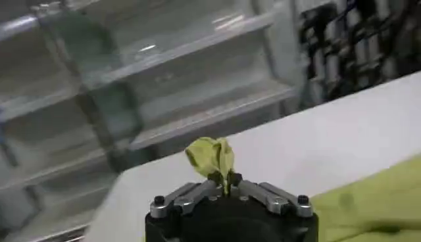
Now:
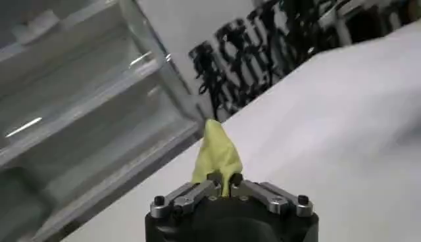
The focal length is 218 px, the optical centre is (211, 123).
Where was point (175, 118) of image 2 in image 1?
[266, 79]
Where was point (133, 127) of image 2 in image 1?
[223, 75]
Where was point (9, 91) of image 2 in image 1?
[133, 14]
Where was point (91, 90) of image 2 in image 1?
[196, 30]
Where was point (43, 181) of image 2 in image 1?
[140, 101]
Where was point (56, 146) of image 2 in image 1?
[156, 74]
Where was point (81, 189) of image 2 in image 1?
[168, 117]
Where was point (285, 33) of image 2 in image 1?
out of view
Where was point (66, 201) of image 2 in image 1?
[155, 124]
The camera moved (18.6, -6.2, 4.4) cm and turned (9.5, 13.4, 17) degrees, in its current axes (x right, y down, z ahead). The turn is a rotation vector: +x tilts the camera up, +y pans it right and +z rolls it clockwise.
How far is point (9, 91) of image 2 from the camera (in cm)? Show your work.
Same point in image 1: (133, 14)
Lens distortion: small
Corrected for the turn = (133, 14) rotated by (-9.5, -13.4, -17) degrees = (50, 81)
Parallax in x = 50 − 9 = 41 px
Pixels from centre = 50 − 211 = -161 px
Depth = (focal length × move right − pixels from centre × move ahead) / parallax = (218 × 18.6 − (-161) × 4.4) / 41 = (4054.8 − (-708.4)) / 41 = 4763.2 / 41 = 116.2 cm
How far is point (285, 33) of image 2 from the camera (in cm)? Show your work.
Same point in image 1: out of view, so can't triangulate
Depth by eye ≈ 142.2 cm
